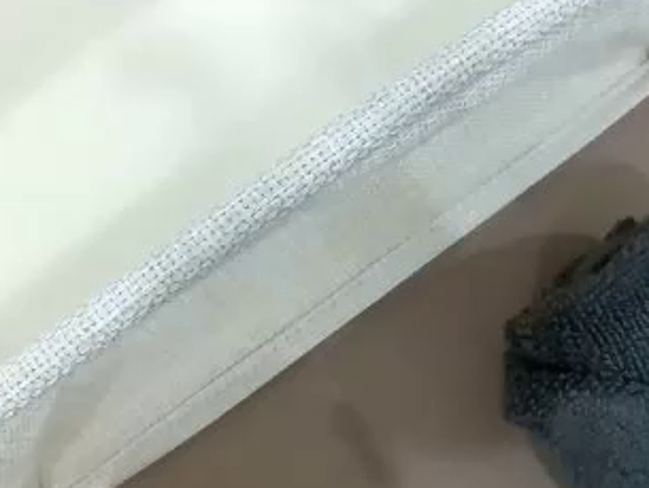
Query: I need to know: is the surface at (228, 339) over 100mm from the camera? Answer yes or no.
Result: Yes.
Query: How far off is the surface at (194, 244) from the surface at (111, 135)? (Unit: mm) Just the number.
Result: 160
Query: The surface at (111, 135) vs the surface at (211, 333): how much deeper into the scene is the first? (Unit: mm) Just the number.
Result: 88
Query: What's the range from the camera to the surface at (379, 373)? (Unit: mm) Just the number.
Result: 240
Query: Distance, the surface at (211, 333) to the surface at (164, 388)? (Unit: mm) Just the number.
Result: 29
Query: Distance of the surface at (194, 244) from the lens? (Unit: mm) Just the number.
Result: 116
